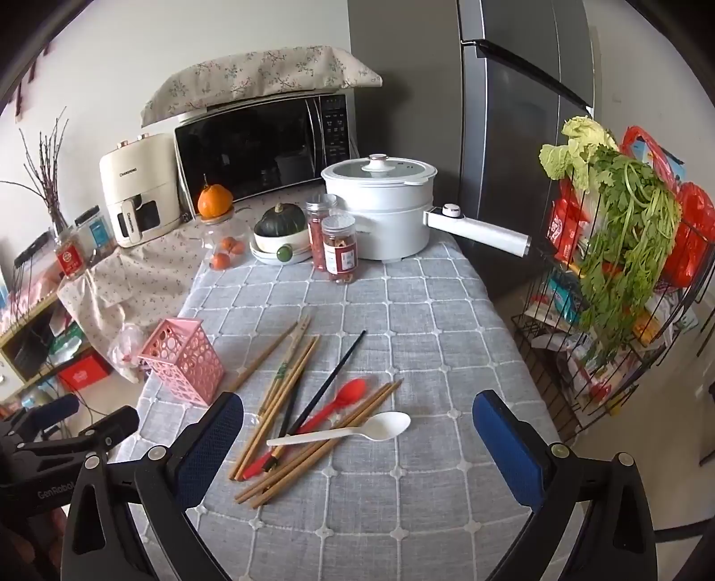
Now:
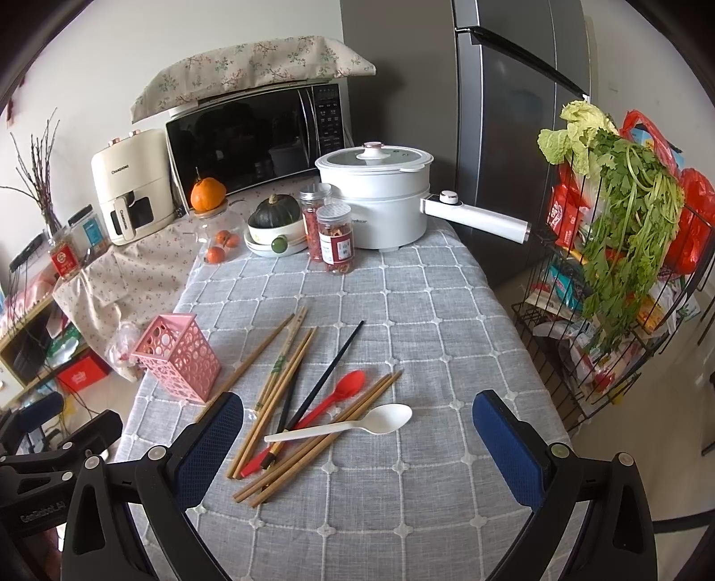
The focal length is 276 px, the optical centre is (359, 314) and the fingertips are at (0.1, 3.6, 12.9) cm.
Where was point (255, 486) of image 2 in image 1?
[256, 488]
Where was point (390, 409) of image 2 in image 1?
[389, 417]
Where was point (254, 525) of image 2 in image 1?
[253, 525]
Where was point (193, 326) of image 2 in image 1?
[199, 332]
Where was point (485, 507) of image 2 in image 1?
[479, 513]
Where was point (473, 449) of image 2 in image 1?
[469, 457]
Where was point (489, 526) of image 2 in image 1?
[482, 531]
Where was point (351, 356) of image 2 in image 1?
[353, 364]
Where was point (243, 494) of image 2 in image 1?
[244, 496]
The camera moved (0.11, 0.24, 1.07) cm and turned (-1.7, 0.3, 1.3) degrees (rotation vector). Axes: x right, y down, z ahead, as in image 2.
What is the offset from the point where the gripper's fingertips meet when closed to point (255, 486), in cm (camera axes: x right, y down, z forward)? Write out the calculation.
Same point in image 1: (256, 488)
Lens distortion: too large to triangulate
Estimated depth ~ 22.8 cm
Right of the camera ~ -10.6 cm
Down from the camera ~ 17.7 cm
From the fingertips = (right, down, depth) - fingertips = (-10.6, 17.7, 22.8) - (0.1, 3.6, 12.9) = (-10.7, 14.1, 9.9) cm
Between the fingers? no
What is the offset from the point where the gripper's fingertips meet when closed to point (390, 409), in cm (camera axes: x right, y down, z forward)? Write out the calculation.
Same point in image 1: (389, 417)
Lens distortion: small
With the camera's turn undone = (389, 417) rotated by (1.7, -0.3, -1.3) degrees = (389, 407)
Parallax in y = 407 - 409 = -2 px, too small to triangulate
Estimated depth ~ 29.3 cm
Right of the camera ~ 3.5 cm
Down from the camera ~ 10.6 cm
From the fingertips = (right, down, depth) - fingertips = (3.5, 10.6, 29.3) - (0.1, 3.6, 12.9) = (3.4, 7.0, 16.4) cm
Between the fingers? no
